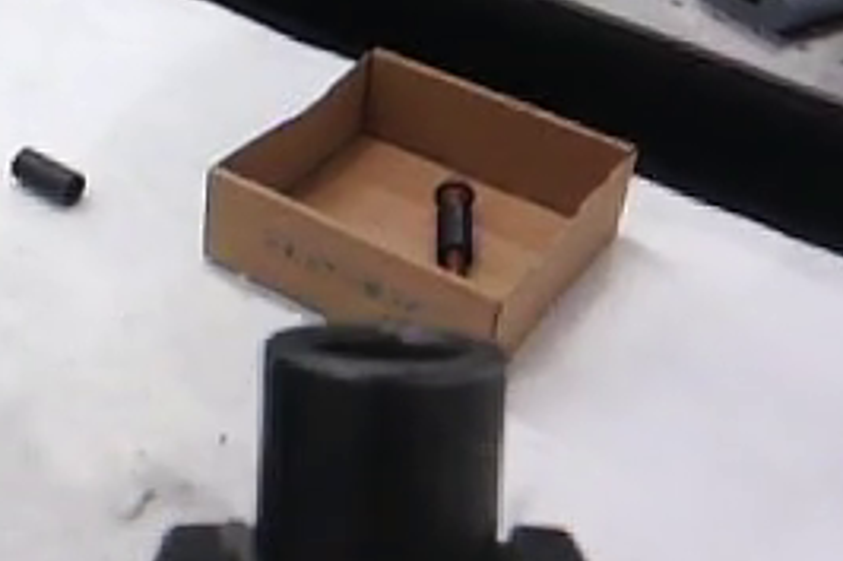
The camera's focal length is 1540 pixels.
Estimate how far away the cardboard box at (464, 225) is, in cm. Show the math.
Real size ≈ 16.6 cm
Edges: (249, 144), (581, 270)
Size in the image = sqrt((581 - 249)^2 + (270 - 144)^2) = 355 px
Distance = focal length * real size / size in the image = 1540 * 16.6 / 355 = 72.0 cm
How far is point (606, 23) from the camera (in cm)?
84.2
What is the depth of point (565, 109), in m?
0.88
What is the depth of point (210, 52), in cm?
87.0
